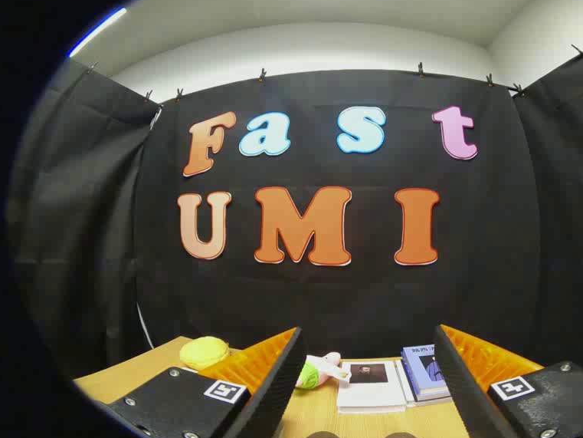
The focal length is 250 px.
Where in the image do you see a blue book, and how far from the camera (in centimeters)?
(426, 370), 40.9 centimeters

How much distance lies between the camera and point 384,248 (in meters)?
0.81

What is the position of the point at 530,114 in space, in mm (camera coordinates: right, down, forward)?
(1059, -613, 678)

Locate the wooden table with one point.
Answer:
[380,431]

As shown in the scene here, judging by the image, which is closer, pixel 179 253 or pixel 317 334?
pixel 317 334

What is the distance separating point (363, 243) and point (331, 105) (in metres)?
0.67

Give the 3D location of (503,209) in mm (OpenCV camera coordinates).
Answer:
(787, -52, 700)

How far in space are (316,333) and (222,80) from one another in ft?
5.26

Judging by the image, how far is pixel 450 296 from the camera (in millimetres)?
727

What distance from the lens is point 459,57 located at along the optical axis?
101.9 centimetres

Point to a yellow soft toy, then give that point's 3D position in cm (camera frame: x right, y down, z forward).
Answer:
(204, 352), at (-29.9, 43.8, 62.7)

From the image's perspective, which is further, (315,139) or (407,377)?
(315,139)

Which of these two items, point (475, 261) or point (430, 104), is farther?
point (430, 104)

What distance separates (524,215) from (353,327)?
0.84 metres

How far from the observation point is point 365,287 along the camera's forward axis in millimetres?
814

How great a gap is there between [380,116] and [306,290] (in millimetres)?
820

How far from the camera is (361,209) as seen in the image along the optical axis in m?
0.85

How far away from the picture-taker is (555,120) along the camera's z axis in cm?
53.1

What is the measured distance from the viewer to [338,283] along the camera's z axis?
0.84 m

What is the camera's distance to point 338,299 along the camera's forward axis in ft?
2.72
